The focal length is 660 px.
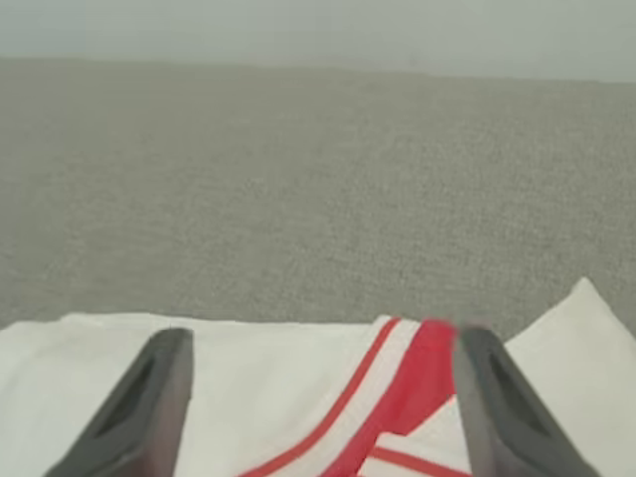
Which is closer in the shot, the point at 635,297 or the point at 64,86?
the point at 635,297

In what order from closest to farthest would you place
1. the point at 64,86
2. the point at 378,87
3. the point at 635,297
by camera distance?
the point at 635,297 < the point at 378,87 < the point at 64,86

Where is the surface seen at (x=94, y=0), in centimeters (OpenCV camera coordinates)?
(-21.1, -22.4, 63.5)

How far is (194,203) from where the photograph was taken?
1.003ft

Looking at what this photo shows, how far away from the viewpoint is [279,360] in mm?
214

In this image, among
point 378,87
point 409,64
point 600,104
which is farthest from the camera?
point 409,64

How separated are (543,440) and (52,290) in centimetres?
24.1

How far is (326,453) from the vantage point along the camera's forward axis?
0.600 ft

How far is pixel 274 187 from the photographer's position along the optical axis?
12.14 inches

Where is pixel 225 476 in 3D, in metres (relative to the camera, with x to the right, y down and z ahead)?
(-0.025, 0.065, 0.177)

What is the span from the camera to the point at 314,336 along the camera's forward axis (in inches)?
8.77

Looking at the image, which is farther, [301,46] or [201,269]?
[301,46]

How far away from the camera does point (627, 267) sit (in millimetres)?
243

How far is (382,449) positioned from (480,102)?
0.232 m

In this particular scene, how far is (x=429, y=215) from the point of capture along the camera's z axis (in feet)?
0.919

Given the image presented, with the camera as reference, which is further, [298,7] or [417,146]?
[298,7]

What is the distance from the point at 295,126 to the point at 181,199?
79mm

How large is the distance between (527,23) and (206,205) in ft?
1.073

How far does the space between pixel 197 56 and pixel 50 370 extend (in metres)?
0.488

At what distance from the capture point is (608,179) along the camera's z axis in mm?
286

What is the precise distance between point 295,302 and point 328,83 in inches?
7.22

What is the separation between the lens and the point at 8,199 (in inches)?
13.03

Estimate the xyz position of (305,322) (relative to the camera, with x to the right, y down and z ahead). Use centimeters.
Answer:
(-0.5, 3.1, 24.2)
